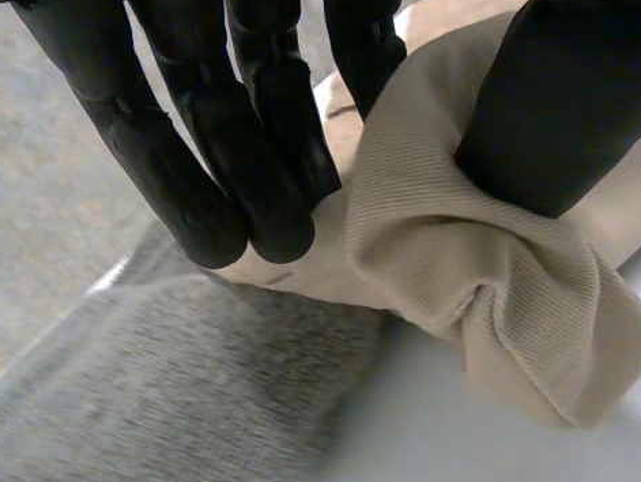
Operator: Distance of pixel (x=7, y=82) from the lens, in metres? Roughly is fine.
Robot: Depth: 0.54 m.
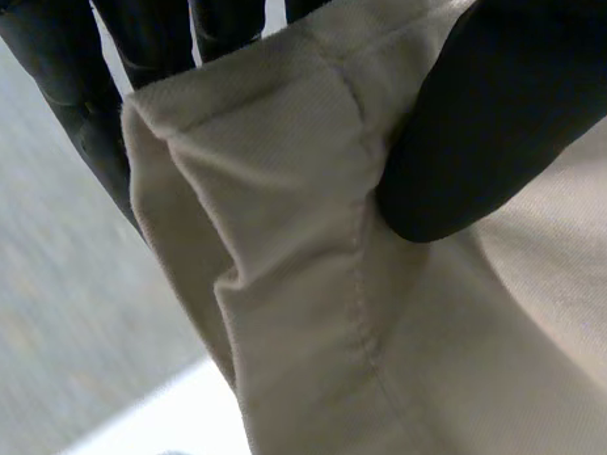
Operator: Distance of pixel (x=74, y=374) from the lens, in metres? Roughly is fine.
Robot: Depth: 0.58 m.
